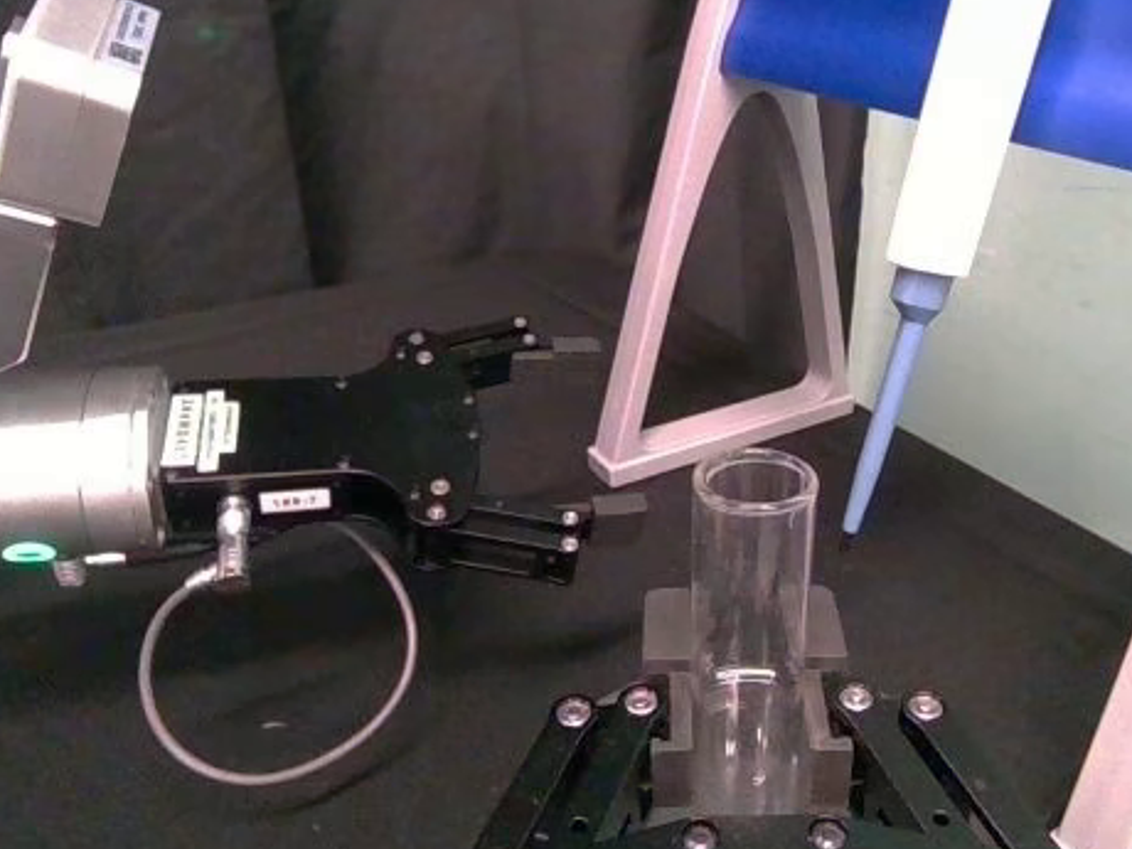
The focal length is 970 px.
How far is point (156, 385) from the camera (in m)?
0.301
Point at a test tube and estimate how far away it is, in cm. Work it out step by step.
Location: (751, 493)
Endpoints: (695, 631), (803, 631)
Size in the image = 803 − 695 = 108 px
True size ≈ 1.6 cm
Depth = focal length × true size ÷ size in the image = 970 × 1.6 ÷ 108 = 14.4 cm
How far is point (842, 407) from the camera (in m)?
0.585
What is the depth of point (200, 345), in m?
0.634
